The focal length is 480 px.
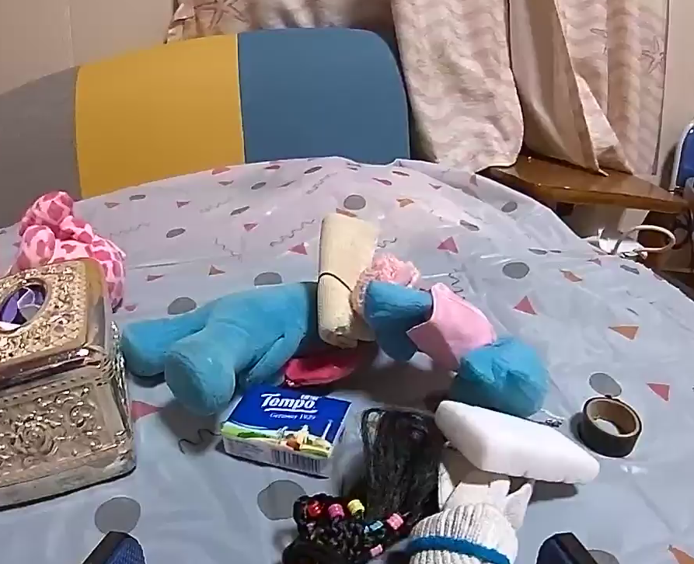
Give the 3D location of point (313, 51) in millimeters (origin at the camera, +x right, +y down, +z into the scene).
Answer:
(-70, -527, 992)

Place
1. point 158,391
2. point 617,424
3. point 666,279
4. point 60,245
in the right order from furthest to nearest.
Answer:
point 666,279 > point 60,245 > point 158,391 > point 617,424

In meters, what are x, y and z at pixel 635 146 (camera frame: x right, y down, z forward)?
(0.870, -0.469, 1.248)

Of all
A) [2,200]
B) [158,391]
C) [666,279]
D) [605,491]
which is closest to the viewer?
[605,491]

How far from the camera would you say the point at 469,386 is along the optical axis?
29.4 cm

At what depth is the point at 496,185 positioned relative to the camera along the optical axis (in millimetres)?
836

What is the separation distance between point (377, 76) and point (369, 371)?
84.8 centimetres

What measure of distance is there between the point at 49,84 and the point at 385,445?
43.85 inches

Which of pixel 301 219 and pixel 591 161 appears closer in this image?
pixel 301 219

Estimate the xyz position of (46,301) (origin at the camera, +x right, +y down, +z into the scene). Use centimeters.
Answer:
(-19.5, 0.3, 26.9)

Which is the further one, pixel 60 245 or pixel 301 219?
pixel 301 219

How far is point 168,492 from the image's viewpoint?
0.25m

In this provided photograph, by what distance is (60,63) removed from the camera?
104.1 centimetres

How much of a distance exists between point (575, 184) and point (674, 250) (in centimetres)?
89.1

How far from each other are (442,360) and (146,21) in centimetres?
122.2

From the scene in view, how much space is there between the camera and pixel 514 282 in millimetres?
496

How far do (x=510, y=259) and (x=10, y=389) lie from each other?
0.50m

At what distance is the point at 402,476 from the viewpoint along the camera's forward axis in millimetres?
229

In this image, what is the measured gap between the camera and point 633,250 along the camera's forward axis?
3.348ft

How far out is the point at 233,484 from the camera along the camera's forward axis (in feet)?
0.86

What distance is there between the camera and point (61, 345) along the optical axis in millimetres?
229

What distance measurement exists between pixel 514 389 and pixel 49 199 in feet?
1.43

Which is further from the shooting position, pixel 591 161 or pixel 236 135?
pixel 591 161
